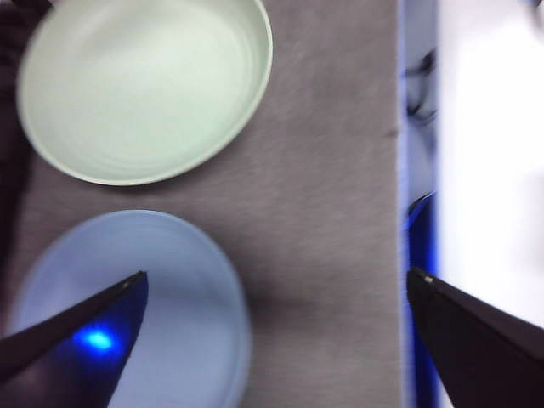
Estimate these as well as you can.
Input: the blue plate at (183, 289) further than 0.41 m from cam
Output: no
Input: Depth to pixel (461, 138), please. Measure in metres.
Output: 0.316 m
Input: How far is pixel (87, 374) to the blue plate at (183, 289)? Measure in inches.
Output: 9.1 in
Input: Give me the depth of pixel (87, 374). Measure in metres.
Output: 0.090 m
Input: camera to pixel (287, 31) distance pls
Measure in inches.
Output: 14.8 in
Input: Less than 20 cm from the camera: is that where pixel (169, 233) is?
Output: no
